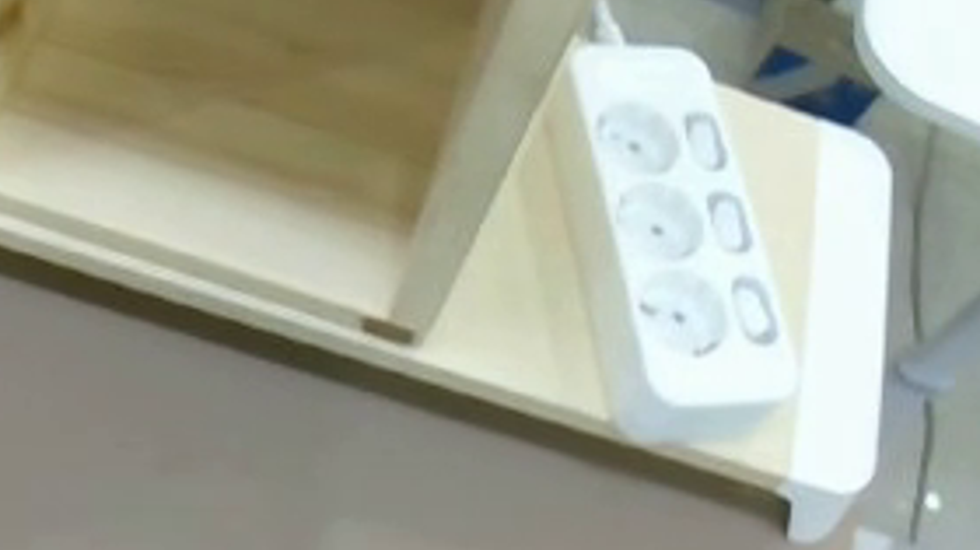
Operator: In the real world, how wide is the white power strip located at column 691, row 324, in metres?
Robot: 0.080
